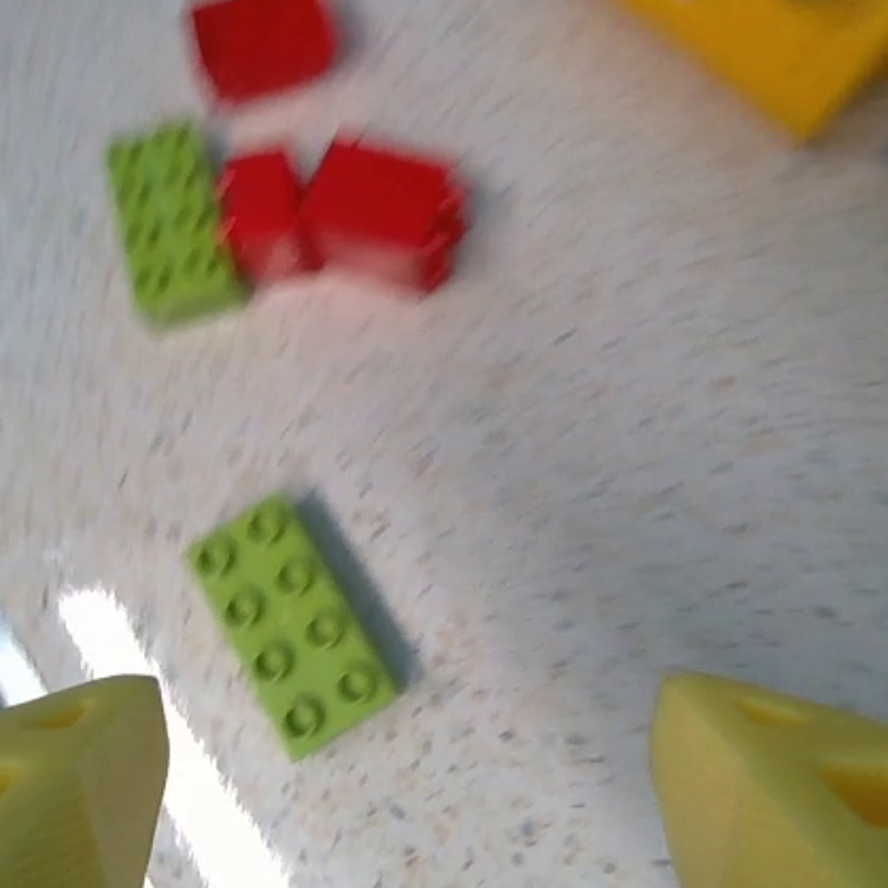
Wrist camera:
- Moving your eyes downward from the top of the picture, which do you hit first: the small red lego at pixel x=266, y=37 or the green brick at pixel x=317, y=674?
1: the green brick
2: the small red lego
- 2
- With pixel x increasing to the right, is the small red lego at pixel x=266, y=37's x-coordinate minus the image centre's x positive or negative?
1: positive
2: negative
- 2
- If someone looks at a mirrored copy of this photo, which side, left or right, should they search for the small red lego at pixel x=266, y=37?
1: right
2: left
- 1
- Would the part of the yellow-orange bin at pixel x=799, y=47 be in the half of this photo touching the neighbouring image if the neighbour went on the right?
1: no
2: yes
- 2
